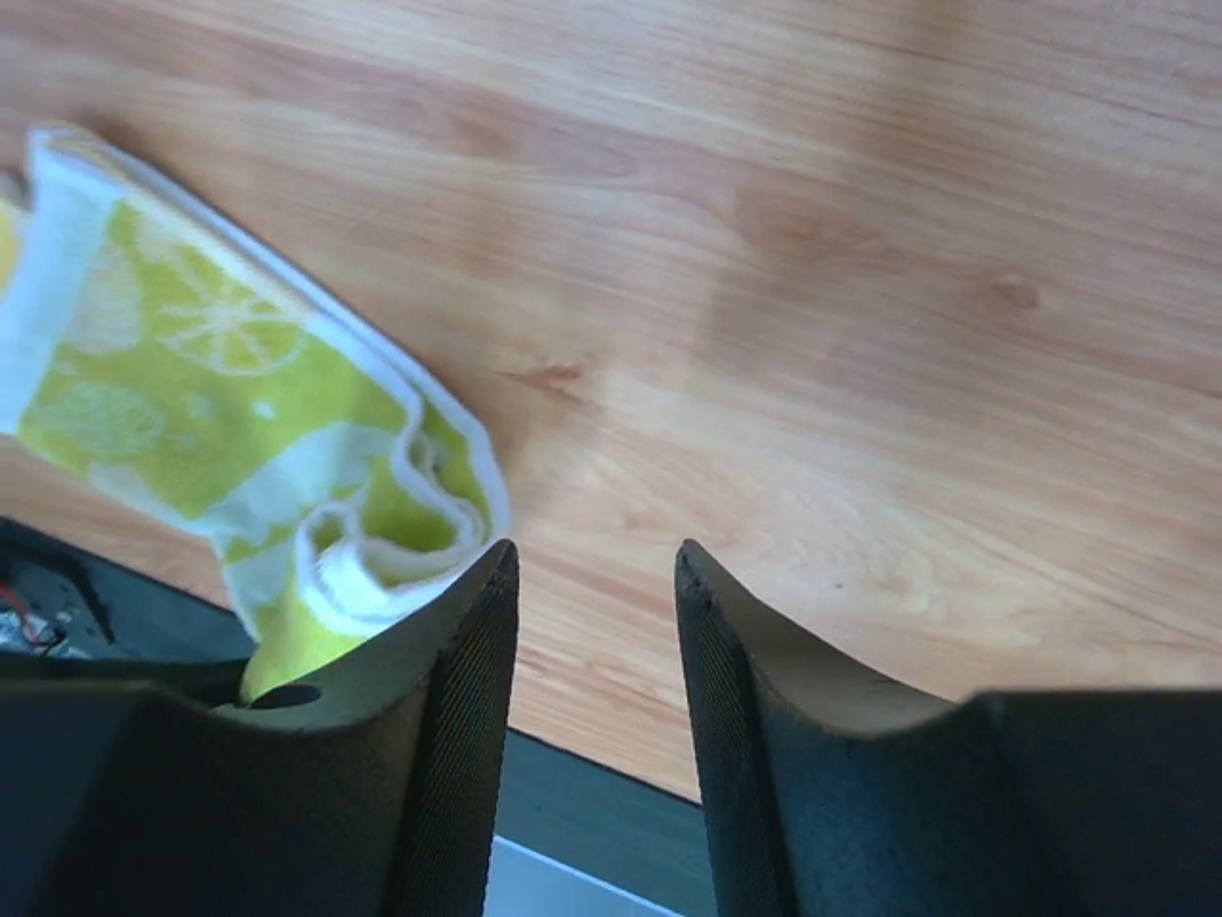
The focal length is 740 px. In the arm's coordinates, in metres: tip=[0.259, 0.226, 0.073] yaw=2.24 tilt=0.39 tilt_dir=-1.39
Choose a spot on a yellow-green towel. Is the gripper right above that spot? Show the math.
Yellow-green towel: pixel (184, 371)
Spot straight below the gripper: (675, 401)
Gap right in the picture ~ -0.156 m
Gap up in the picture ~ -0.015 m, after correcting for the viewing angle (in raw pixels, the point is above the landing spot)
Picture right, in the arm's axes = (cos(yaw), sin(yaw)) = (cos(2.24), sin(2.24)) = (-0.620, 0.784)
Picture up, in the arm's axes = (-sin(yaw), cos(yaw)) = (-0.784, -0.620)
Move = gap right * picture right + gap up * picture up = -0.156 * (-0.620, 0.784) + (-0.015) * (-0.784, -0.620) = (0.108, -0.113) m
New position = tip + move = (0.259, 0.226) + (0.108, -0.113) = (0.367, 0.113) m
Distance to move = sqrt(0.108**2 + (-0.113)**2) = 0.156 m
Lined up (within 0.02 m)? 0.156 >= 0.02, so no
